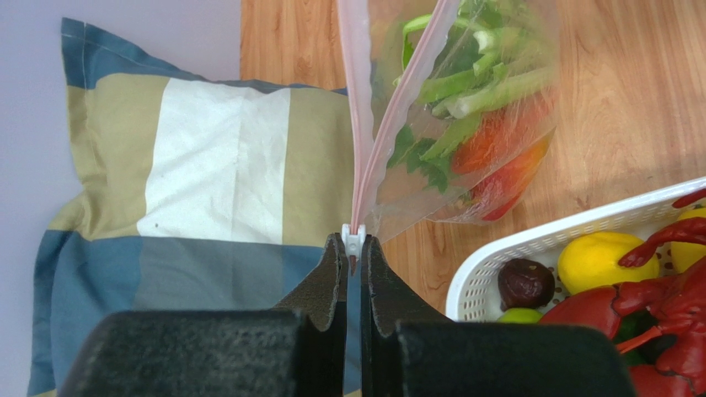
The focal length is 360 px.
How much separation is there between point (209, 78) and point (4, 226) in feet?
1.133

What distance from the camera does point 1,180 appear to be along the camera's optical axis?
0.354 metres

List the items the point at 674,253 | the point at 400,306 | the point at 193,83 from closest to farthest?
the point at 400,306 → the point at 674,253 → the point at 193,83

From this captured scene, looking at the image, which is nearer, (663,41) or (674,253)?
(674,253)

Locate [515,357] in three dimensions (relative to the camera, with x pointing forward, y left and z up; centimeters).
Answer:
(3.1, -1.4, -1.4)

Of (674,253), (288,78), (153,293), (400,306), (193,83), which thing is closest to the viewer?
(400,306)

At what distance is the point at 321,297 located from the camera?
0.275ft

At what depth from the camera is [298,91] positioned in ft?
1.377

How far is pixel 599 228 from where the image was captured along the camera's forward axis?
1.016ft

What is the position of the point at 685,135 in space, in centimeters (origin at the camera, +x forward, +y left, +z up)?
(33.4, -30.9, 6.2)

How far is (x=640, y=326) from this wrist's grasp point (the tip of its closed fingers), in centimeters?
22.9

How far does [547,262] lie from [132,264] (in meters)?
0.409

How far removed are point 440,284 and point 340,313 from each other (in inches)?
14.77

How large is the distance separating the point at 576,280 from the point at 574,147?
6.01 inches

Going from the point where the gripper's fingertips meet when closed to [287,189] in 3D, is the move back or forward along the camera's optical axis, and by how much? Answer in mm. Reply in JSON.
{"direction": "forward", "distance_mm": 230}

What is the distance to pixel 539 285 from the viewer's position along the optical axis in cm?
33.8

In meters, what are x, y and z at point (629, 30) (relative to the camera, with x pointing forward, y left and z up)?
(0.366, -0.281, 0.178)

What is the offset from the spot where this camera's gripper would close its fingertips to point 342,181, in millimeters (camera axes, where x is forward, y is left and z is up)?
(263, 17, 42)

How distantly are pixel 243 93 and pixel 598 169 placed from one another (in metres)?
0.389

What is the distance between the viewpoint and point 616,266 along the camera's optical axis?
0.281 meters

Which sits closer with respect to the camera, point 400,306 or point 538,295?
point 400,306

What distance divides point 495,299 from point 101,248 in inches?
16.21

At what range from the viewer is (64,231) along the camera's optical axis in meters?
0.373

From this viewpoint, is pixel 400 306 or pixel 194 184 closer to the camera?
pixel 400 306

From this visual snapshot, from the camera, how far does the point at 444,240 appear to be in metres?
0.433

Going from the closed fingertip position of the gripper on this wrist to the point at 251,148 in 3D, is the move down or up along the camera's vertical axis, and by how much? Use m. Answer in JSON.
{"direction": "up", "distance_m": 0.075}

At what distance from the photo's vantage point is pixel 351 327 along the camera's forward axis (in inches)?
2.74
